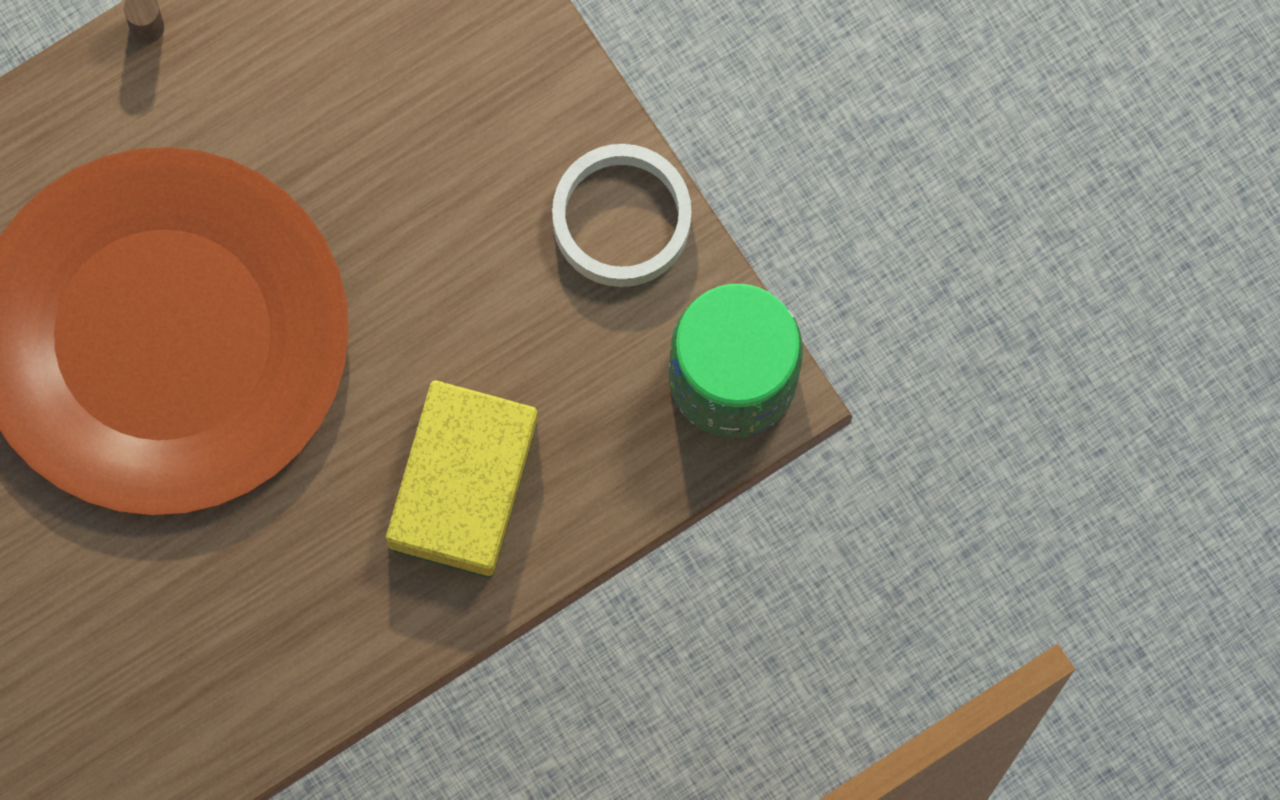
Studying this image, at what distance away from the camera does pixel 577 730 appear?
402.0cm

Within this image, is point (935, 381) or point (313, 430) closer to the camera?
point (313, 430)

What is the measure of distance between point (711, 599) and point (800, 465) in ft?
0.447

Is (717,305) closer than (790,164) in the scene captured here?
Yes

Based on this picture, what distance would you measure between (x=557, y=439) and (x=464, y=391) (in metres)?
0.076

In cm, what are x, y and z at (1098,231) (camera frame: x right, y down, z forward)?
(38.8, -14.3, 411.3)

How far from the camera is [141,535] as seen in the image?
3.198 m

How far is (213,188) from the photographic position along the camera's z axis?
323.3cm

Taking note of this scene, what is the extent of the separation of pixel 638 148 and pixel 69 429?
1.378 feet

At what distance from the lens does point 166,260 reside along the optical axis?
3.232 m

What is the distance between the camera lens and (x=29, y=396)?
3.204 m

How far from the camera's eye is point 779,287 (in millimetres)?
4099

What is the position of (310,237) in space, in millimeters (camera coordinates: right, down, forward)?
(-219, -108, 3223)

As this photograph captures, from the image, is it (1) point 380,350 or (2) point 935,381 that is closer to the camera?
(1) point 380,350

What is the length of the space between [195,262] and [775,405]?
40.4cm

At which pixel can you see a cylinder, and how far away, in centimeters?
(144,20), 322.4 centimeters

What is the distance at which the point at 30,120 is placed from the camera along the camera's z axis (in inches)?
128.15

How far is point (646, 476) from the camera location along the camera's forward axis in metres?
3.211
